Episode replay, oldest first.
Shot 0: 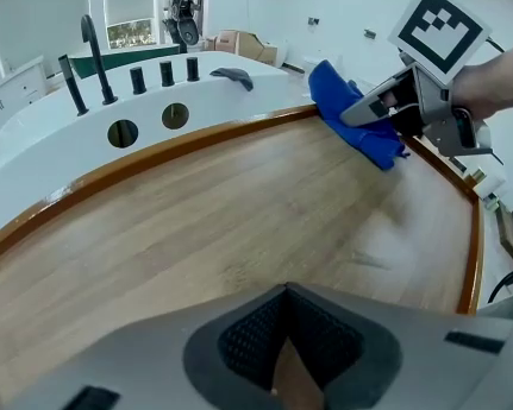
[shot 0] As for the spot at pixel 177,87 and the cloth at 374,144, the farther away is the spot at pixel 177,87.
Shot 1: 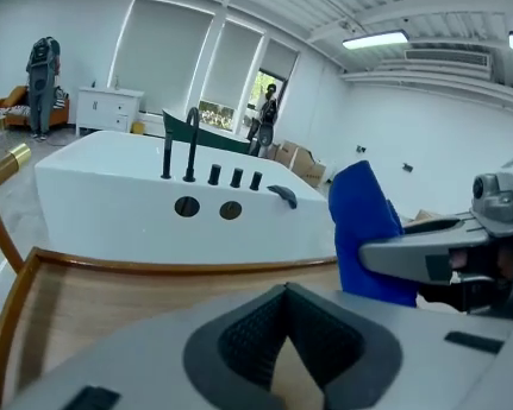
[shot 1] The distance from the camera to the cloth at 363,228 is 13.5 centimeters.
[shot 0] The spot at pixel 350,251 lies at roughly 12.7 centimeters from the camera.
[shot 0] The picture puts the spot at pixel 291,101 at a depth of 197.8 centimeters.
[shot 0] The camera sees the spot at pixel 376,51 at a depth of 183.0 centimeters.
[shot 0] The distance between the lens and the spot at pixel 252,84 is 70.6 centimeters.
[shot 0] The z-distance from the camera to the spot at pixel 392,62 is 174.7 centimeters.
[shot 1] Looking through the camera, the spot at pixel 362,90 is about 326.8 centimeters away.
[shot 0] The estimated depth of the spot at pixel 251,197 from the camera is 14.7 centimeters.
